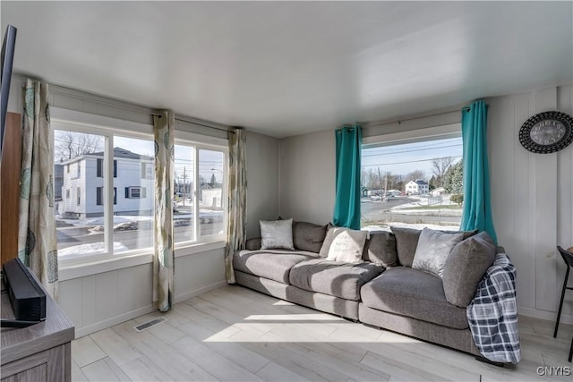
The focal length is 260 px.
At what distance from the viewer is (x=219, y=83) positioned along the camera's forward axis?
2.44 metres

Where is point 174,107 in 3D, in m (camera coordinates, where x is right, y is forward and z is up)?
(-1.32, 3.12, 0.98)

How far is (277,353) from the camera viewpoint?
7.31 feet

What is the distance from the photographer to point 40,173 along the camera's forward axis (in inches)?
90.0

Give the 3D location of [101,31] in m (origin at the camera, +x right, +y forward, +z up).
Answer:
(-1.14, 1.63, 0.98)

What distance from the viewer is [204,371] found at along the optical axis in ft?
6.61

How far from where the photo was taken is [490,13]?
1501 mm

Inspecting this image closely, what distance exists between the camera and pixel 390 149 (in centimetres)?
375

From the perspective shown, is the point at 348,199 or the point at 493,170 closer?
the point at 493,170

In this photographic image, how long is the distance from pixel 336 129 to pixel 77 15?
324 centimetres

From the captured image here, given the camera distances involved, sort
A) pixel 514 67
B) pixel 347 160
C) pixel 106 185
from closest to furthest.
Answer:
1. pixel 514 67
2. pixel 106 185
3. pixel 347 160

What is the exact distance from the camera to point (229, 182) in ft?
12.9

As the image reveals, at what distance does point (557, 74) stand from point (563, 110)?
0.50 m

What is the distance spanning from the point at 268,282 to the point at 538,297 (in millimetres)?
2908

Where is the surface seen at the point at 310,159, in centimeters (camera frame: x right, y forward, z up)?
(40, 445, 53)

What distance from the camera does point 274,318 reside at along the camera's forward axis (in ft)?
9.32

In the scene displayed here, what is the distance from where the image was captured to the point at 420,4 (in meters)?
1.42

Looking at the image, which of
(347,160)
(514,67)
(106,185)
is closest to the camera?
(514,67)

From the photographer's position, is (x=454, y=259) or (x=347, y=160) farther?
(x=347, y=160)

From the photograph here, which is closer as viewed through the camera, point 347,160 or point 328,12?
point 328,12

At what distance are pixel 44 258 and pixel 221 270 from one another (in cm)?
204

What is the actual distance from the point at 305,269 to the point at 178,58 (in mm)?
2449

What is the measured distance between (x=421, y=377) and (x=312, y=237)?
2.25 m
